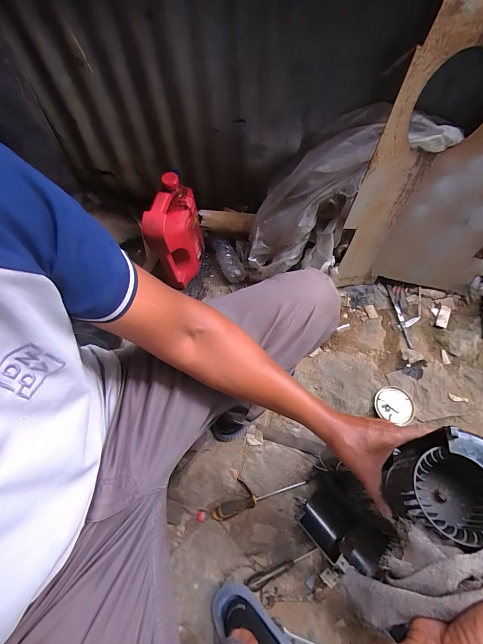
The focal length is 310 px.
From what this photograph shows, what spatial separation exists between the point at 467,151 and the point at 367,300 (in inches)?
17.49

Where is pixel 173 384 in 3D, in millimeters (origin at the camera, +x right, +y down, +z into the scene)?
(-98, 90, 440)

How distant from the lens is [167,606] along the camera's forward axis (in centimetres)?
38.8

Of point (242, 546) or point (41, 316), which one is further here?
point (242, 546)

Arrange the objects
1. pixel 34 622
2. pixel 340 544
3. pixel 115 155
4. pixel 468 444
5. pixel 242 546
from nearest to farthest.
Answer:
pixel 468 444, pixel 34 622, pixel 340 544, pixel 242 546, pixel 115 155

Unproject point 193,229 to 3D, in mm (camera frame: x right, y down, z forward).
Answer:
(-135, -259, 856)

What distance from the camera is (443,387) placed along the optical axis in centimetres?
86.8

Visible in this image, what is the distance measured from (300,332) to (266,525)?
56.7 cm

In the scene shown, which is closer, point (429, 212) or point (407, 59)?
point (407, 59)

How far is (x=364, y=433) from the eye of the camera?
41.4 cm

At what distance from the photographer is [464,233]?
2.756ft

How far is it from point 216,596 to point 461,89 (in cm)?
120.5

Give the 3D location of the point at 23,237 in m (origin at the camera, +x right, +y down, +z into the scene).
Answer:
(-0.150, -0.059, 0.212)

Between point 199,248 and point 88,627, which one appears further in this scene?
point 199,248

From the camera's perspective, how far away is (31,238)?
0.216 metres

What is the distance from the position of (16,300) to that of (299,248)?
742mm

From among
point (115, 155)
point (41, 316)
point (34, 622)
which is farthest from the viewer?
point (115, 155)

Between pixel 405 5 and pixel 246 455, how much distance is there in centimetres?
95.6

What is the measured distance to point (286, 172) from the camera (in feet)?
2.786

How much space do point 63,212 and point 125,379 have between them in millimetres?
254

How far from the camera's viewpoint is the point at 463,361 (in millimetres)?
899

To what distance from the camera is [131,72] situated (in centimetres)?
67.4

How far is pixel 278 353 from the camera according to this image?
479 millimetres
